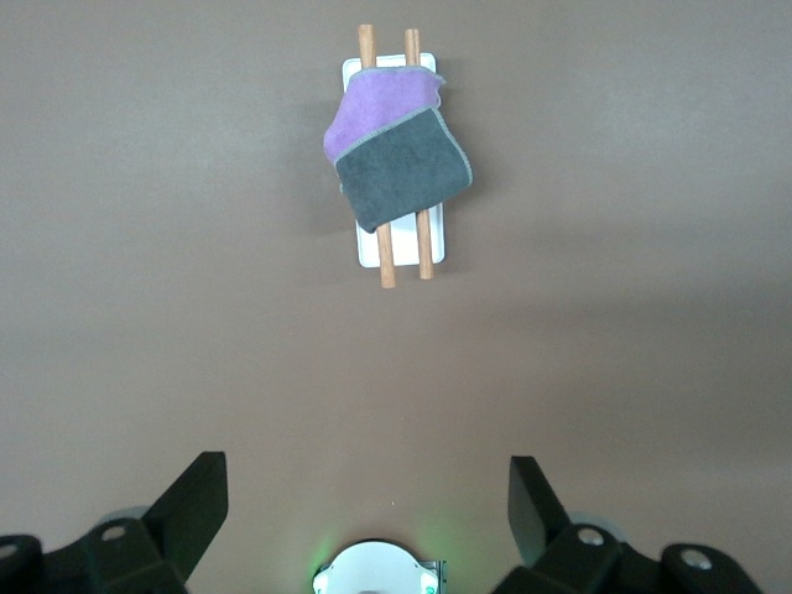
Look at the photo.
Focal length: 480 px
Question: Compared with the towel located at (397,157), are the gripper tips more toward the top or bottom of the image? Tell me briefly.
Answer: The gripper tips are closer to the bottom edge than the towel located at (397,157).

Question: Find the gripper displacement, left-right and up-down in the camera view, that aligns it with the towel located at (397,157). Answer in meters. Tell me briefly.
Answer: Move the gripper 0.008 m to the right and 0.171 m up.

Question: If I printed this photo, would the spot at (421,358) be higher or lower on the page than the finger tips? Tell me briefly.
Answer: The spot at (421,358) is higher in the photo.

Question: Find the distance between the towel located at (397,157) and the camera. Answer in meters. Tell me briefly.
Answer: Roughly 0.447 m.

